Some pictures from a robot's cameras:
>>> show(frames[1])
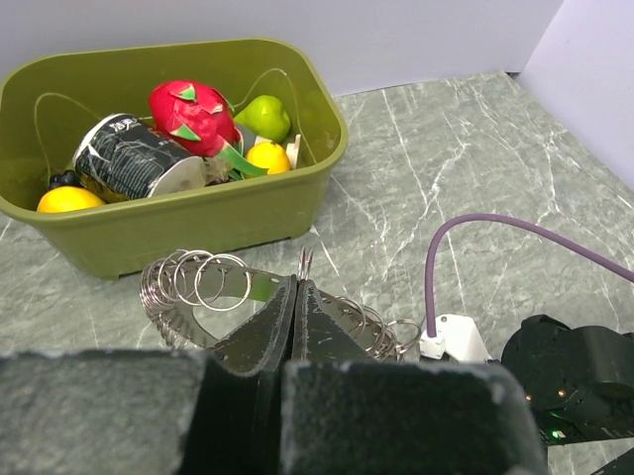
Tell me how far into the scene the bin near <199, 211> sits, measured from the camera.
About 42.5cm

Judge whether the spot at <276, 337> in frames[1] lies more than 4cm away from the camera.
Yes

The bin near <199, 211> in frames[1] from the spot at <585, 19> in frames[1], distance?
About 83.9cm

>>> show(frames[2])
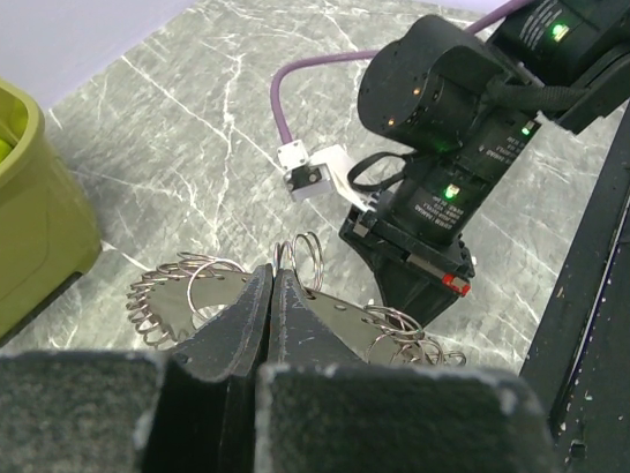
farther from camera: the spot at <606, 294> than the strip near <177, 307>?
Yes

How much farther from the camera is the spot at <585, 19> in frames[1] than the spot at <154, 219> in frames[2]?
24.5cm

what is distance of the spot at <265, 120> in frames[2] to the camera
About 59.0cm

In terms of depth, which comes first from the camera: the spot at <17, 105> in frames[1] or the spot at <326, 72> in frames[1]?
The spot at <17, 105> in frames[1]

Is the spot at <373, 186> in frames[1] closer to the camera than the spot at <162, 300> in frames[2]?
No

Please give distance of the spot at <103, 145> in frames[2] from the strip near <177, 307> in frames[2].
About 50.0cm

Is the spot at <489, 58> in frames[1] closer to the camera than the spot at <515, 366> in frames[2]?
No

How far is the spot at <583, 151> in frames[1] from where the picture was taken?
About 76.2cm

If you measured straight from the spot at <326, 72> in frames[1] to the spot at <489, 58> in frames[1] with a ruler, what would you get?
About 39.5cm

